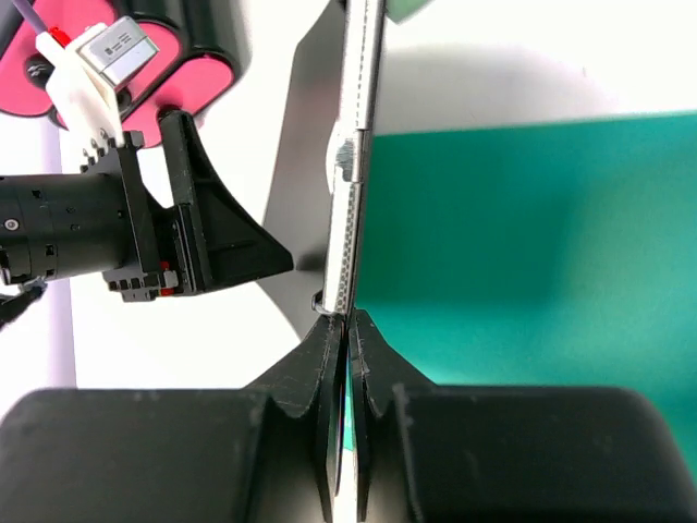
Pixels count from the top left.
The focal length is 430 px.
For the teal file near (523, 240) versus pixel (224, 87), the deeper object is pixel (224, 87).
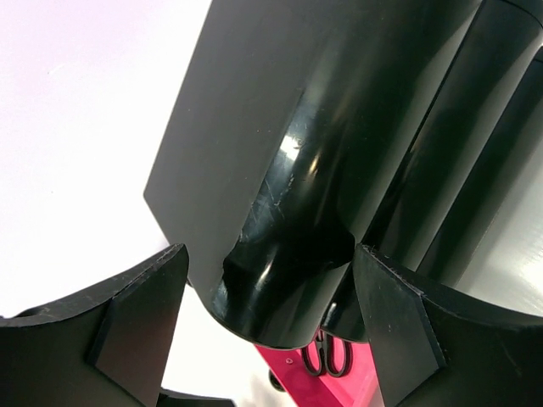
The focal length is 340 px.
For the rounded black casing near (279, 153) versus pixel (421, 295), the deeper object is the rounded black casing near (279, 153).
